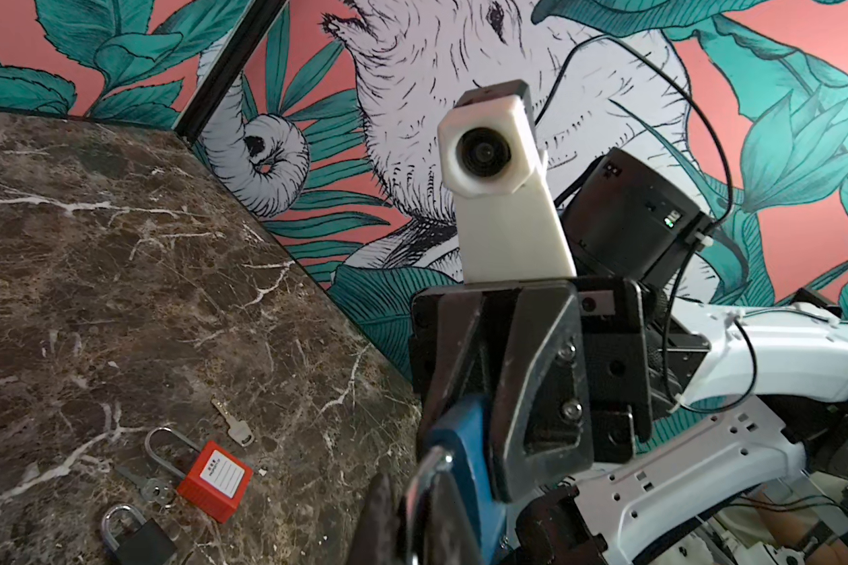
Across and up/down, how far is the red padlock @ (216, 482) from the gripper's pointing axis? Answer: To center the red padlock @ (216, 482) on the tool axis, the gripper moves 0.149 metres to the left and 0.231 metres down.
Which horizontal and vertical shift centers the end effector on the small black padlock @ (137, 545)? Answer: Shift it 0.176 metres to the left and 0.214 metres down.
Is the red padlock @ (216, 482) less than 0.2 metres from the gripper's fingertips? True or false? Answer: False
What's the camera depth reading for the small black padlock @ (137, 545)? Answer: About 0.297 metres.
